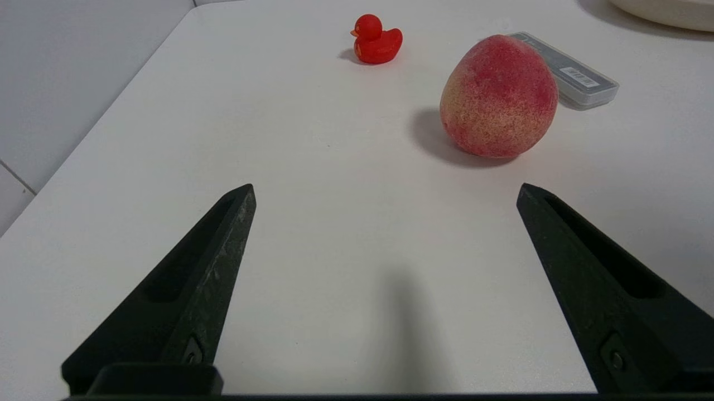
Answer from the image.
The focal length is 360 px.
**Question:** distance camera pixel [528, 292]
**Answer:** 0.191 m

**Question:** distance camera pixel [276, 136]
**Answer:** 0.301 m

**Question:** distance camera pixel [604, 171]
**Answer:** 0.245 m

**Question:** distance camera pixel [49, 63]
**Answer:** 0.295 m

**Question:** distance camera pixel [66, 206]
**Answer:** 0.263 m

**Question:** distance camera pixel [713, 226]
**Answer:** 0.209 m

